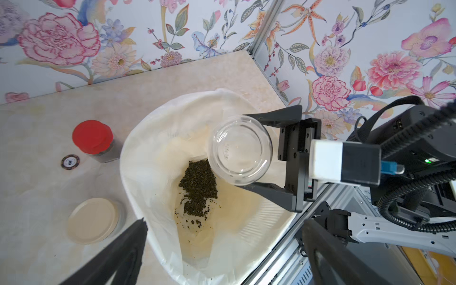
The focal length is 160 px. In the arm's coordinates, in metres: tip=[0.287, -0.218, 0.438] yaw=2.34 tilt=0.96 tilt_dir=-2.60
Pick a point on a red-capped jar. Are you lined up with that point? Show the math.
Red-capped jar: pixel (94, 138)
Where the gripper would land if lowered vertically: (181, 224)
Offset right in the image ≈ -0.214 m
Offset up in the image ≈ 0.163 m
Image right, in the arm's axes = (cos(yaw), sin(yaw)) = (cos(2.34), sin(2.34)) = (-0.696, 0.718)
Image up, in the arm's axes = (-sin(yaw), cos(yaw)) = (-0.718, -0.696)
Move = offset right × image right + offset up × image up = -0.214 × (-0.696, 0.718) + 0.163 × (-0.718, -0.696) = (0.032, -0.267) m
Target = tip + move = (0.287, -0.218) + (0.032, -0.267) = (0.319, -0.485) m
Distance to move = √(0.032² + (-0.267)²) = 0.269 m
Lined up (within 0.02 m)? 0.269 ≥ 0.02, so no
